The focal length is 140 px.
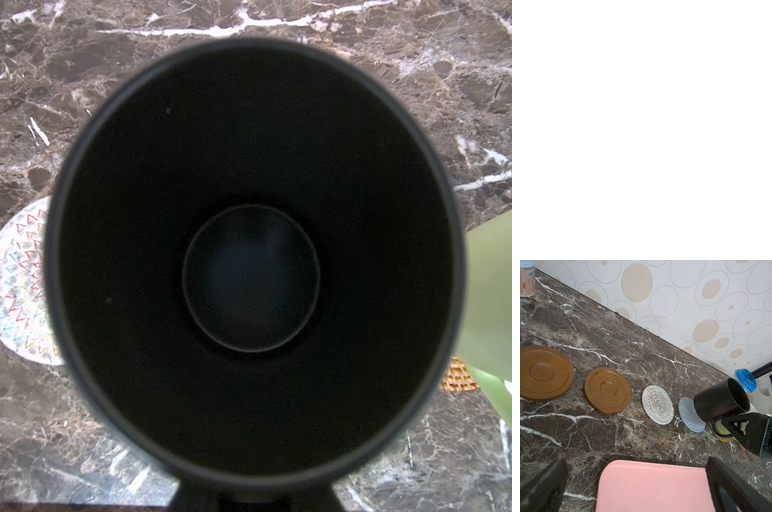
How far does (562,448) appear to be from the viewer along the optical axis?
0.22m

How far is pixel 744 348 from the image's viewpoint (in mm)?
696

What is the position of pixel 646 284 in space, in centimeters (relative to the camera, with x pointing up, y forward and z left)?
(31.2, 46.4, -0.2)

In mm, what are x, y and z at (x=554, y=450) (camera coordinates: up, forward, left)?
(-97, 215, 145)

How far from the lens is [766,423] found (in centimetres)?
24.7

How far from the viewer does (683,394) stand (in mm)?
481

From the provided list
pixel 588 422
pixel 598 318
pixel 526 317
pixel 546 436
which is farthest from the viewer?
pixel 598 318

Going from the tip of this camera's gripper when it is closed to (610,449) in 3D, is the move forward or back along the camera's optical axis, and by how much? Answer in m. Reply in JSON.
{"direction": "forward", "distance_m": 0.170}

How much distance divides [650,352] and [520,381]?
0.36 m

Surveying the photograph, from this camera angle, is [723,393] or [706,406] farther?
[706,406]

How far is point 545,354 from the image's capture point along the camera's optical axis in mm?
266

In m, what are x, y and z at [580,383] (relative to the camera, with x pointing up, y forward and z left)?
(0.004, 0.290, 0.140)

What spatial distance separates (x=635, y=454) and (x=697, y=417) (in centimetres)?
24.9

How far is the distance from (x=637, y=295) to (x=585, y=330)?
23.7cm

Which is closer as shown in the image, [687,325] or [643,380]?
[643,380]

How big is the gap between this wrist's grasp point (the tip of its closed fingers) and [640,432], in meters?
0.23

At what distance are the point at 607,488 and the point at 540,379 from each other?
0.695 ft

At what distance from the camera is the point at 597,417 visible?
10.98 inches

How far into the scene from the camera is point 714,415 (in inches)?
13.98

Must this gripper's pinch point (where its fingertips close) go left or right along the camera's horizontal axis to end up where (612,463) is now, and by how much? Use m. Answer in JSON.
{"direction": "left", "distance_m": 0.053}

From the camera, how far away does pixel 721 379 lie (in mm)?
716

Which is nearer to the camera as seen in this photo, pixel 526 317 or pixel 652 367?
pixel 526 317

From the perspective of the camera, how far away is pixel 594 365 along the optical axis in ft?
1.09

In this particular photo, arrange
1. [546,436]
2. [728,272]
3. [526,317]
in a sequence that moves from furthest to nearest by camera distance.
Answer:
[728,272], [526,317], [546,436]

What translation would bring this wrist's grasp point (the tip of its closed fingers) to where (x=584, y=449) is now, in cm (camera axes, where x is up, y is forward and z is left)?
(-5.3, 14.5, 10.2)

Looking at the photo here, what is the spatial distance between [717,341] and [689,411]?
0.39 metres

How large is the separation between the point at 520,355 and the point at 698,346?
25.63 inches
